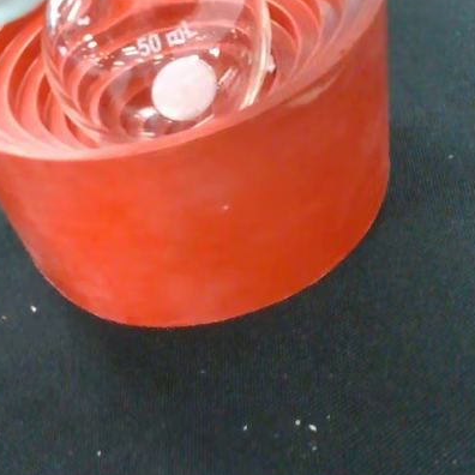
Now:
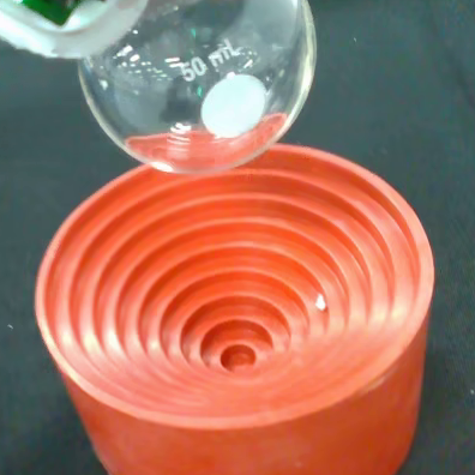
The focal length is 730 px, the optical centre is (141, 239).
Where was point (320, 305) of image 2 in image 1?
[270, 67]
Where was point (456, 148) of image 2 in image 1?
out of view
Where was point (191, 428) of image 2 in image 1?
[90, 161]
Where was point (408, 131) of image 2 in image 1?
out of view
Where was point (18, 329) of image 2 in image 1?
out of view
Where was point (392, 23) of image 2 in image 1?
out of view
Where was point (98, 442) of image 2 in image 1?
[18, 226]
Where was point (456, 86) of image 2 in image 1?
out of view
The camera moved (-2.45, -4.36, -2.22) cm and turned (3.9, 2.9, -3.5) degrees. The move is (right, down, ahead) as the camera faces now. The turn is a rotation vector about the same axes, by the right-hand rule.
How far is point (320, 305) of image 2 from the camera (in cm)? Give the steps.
Same point in image 1: (270, 67)
Lens distortion: small
Corrected for the turn = (270, 67) rotated by (-3.9, -2.9, 3.5) degrees = (239, 127)
Shift in y = 127 - 305 = -178 px
Pixels from centre = 127 - 239 = -112 px
Depth = (focal length * move down - pixels from centre * move ahead) / shift = (730 * (-4.36) - (-112) * (-2.22)) / (-178) = (-3182.8 - 248.64) / (-178) = -3431.44 / (-178) = 19.3 cm
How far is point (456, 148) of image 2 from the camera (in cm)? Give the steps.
Same point in image 1: out of view, so can't triangulate
Depth by eye: about 26.5 cm
